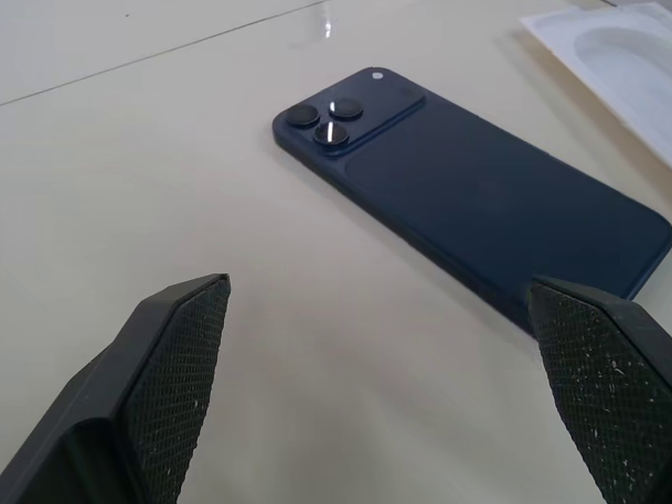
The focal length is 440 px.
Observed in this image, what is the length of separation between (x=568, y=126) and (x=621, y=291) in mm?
109

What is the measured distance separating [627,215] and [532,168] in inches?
1.73

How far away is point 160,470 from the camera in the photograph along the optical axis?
0.214 ft

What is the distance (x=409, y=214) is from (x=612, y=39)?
0.219 meters

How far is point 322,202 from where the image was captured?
19.6cm

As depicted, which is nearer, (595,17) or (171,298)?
(171,298)

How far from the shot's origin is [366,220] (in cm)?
18.8

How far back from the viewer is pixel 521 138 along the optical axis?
0.728ft

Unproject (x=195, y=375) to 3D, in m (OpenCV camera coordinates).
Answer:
(-0.026, 0.023, 0.080)

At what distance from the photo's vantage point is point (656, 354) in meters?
0.064

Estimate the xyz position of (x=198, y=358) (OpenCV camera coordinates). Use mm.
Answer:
(-26, 20, 82)

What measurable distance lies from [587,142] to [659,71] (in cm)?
9.5

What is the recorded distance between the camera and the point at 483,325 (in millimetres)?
154

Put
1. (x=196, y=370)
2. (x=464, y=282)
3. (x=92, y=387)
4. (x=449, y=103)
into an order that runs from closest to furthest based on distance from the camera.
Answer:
(x=92, y=387), (x=196, y=370), (x=464, y=282), (x=449, y=103)

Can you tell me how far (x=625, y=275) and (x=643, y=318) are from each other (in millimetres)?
110

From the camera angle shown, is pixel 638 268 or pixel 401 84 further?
pixel 401 84

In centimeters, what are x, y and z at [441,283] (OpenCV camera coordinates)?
(4.0, 1.2, 16.5)

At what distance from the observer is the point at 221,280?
0.328 feet

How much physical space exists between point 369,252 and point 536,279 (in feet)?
0.277

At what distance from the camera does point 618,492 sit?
6.8 centimetres

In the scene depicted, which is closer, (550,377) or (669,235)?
(550,377)

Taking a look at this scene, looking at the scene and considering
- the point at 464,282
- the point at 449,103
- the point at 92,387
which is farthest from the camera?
the point at 449,103

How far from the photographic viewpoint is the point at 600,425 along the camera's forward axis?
0.240 feet
